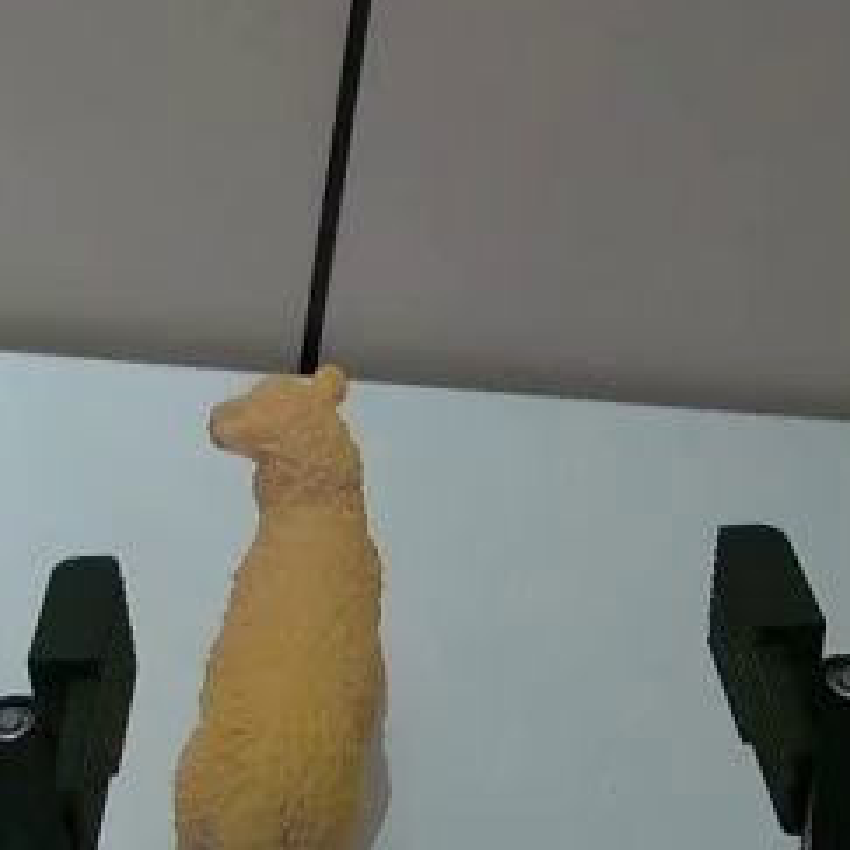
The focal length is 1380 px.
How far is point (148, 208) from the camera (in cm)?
31.7
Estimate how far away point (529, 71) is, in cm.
29.4
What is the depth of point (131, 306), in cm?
33.4
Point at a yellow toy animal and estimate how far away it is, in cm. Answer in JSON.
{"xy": [292, 659], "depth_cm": 20.2}
